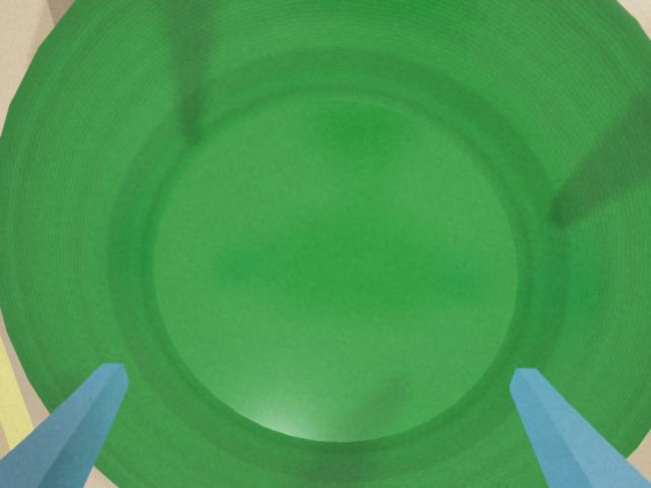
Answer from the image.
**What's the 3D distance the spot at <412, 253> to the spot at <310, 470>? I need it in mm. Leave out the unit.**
89

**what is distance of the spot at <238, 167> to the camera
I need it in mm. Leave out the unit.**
122

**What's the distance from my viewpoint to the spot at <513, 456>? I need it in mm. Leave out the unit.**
133

